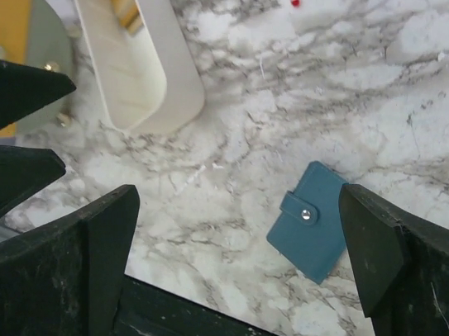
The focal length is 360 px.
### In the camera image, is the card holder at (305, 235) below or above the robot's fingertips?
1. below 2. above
1

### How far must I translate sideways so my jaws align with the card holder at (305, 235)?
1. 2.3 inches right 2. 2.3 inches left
1

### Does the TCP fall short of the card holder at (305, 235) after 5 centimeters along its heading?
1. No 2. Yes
2

